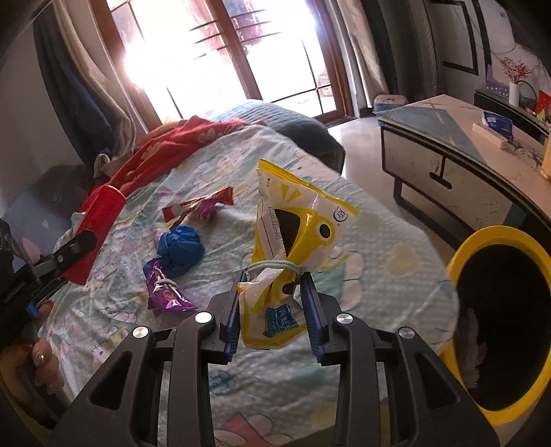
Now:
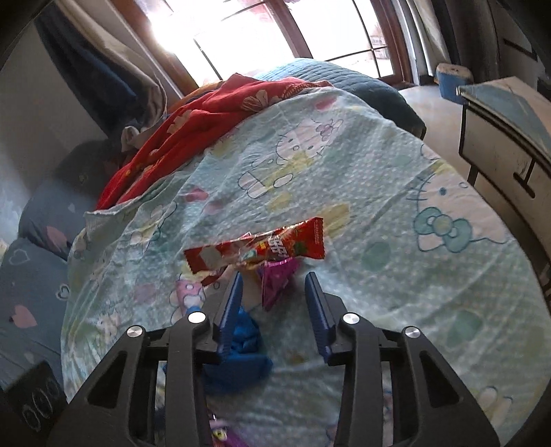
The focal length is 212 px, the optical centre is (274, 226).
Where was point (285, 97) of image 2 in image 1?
[226, 133]
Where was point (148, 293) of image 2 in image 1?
[132, 248]
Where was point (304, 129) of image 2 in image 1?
[234, 152]
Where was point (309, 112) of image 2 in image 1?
[239, 142]
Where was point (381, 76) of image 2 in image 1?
[324, 112]
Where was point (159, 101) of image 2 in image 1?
[129, 134]
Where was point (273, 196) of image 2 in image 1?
[211, 186]
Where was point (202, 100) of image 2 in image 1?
[169, 134]
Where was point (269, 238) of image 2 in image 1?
[206, 196]
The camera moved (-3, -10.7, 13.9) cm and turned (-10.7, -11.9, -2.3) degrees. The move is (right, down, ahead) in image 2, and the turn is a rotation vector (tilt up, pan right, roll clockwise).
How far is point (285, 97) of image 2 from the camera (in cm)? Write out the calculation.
Match in image 1: (226, 133)
Lens distortion: too large to triangulate
Depth ~ 30.7 cm
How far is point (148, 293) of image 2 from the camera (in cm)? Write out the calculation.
Match in image 1: (132, 248)
Lens distortion: too large to triangulate
Depth ~ 20.3 cm
